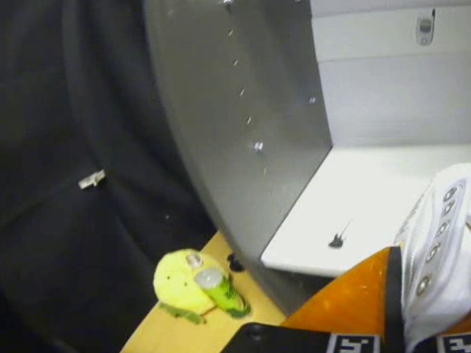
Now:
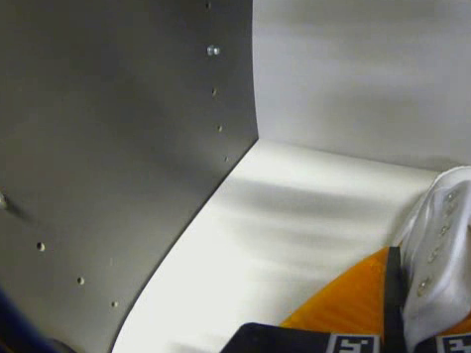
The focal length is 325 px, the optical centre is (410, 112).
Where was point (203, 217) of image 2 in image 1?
[315, 178]
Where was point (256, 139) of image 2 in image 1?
[331, 146]
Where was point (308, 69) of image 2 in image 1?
[353, 103]
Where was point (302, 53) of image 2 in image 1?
[348, 96]
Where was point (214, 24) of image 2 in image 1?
[307, 88]
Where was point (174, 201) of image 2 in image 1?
[303, 167]
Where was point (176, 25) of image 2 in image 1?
[296, 90]
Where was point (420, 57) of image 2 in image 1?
[403, 87]
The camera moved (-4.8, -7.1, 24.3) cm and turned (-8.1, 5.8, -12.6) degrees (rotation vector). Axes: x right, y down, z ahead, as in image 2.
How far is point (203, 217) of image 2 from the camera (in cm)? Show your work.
Same point in image 1: (315, 178)
Lens distortion: too large to triangulate
Depth ≈ 17.4 cm
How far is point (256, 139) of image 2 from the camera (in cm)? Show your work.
Same point in image 1: (331, 146)
Lens distortion: too large to triangulate
Depth ≈ 26.5 cm
